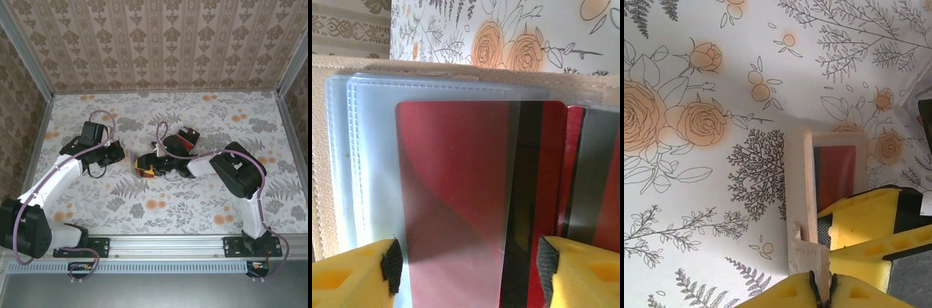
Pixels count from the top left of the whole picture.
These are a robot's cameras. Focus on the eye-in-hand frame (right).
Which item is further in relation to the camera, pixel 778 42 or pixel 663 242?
pixel 778 42

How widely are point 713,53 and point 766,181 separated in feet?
0.280

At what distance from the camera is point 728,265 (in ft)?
0.709

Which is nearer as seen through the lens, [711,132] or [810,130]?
[711,132]

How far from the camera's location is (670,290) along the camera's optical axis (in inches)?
7.94

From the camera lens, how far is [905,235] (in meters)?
0.151

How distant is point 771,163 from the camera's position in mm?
229

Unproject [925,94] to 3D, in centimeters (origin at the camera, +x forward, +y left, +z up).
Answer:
(26.5, -11.8, 4.8)

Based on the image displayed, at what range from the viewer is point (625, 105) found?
0.639ft

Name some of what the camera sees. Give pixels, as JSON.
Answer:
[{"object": "card holder", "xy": [800, 195]}]

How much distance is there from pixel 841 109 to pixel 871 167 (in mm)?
52

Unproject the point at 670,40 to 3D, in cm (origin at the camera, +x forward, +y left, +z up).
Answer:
(20.5, 6.0, 6.4)

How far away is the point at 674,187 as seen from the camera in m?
0.204

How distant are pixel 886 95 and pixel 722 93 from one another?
133 mm

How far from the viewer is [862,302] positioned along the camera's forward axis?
2.82 inches

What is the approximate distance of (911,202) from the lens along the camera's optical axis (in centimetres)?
21.4

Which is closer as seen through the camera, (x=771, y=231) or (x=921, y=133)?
(x=771, y=231)

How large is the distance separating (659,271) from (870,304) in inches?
6.29
